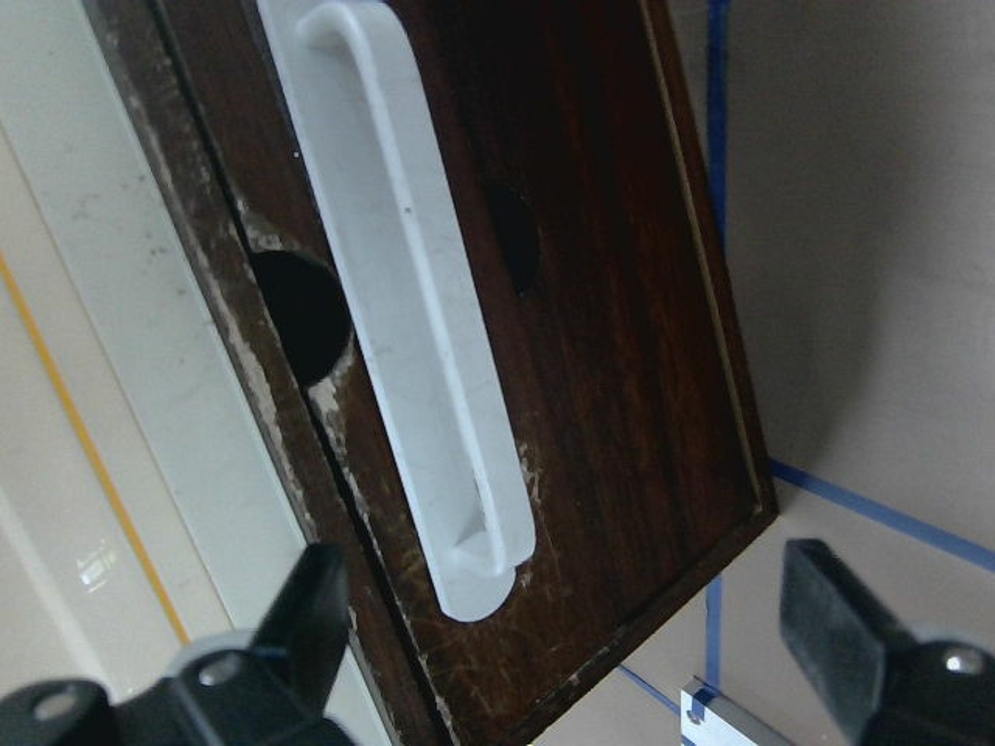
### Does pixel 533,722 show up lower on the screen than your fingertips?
Yes.

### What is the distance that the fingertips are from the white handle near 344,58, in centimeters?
13.8 centimeters away.

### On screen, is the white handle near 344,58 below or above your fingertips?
In the photo, the white handle near 344,58 is above the fingertips.

